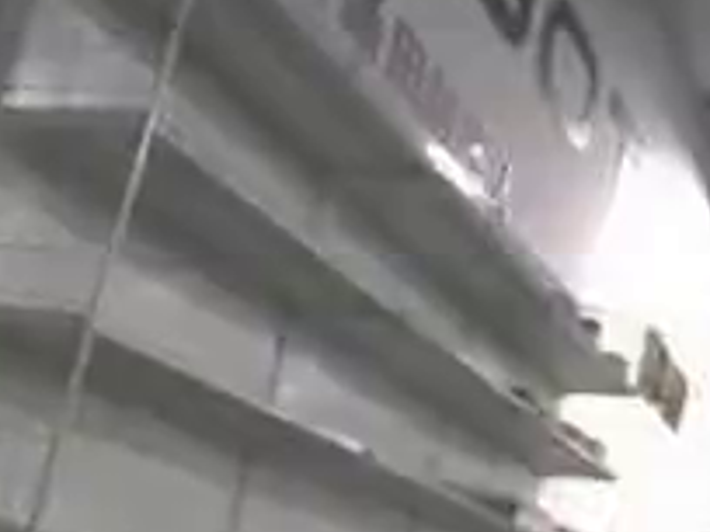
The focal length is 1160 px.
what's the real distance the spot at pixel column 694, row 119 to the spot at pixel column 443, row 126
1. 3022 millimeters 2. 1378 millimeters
1.
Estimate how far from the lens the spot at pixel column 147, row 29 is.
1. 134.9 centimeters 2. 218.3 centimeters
2.
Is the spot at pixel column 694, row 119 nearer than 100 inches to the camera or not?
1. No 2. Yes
1.
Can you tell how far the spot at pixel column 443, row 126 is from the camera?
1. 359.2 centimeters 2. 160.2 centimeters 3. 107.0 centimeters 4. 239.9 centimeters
1.
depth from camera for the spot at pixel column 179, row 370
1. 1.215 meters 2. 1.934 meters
2.
